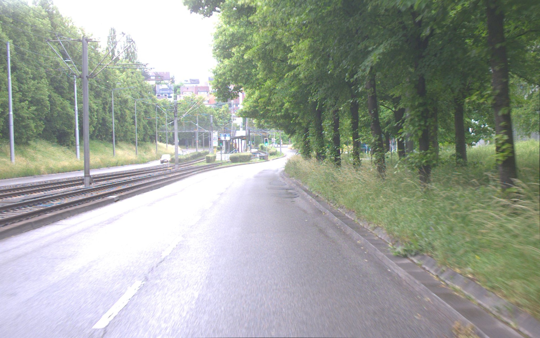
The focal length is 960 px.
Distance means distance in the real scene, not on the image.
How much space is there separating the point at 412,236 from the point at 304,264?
182cm

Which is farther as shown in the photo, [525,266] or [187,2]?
[187,2]

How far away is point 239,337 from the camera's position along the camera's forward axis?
8.04 m

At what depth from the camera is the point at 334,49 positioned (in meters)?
31.2

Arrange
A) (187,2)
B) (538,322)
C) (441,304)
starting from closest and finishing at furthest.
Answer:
(538,322), (441,304), (187,2)

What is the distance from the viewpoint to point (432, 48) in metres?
19.0

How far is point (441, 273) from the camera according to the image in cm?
1127

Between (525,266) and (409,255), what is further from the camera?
(409,255)

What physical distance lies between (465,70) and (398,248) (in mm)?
6339

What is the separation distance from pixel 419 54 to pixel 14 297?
1095 centimetres

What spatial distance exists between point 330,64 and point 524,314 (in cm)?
2436

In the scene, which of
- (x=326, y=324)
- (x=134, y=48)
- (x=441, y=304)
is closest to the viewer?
(x=326, y=324)

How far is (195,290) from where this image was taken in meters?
10.8

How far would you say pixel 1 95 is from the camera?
241 feet

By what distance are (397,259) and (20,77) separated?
70.8 metres

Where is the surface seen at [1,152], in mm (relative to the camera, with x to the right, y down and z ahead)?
(-21587, -1056, 77927)

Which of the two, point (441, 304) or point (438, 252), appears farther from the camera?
point (438, 252)

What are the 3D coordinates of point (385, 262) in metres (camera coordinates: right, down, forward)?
(1.66, 1.36, 13.70)

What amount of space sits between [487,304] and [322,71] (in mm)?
23383

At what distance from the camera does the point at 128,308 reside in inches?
372

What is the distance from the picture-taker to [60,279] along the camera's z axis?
11.4 m

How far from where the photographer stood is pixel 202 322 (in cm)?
878

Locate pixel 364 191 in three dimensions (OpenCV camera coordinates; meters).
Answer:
(2.18, 0.59, 21.79)
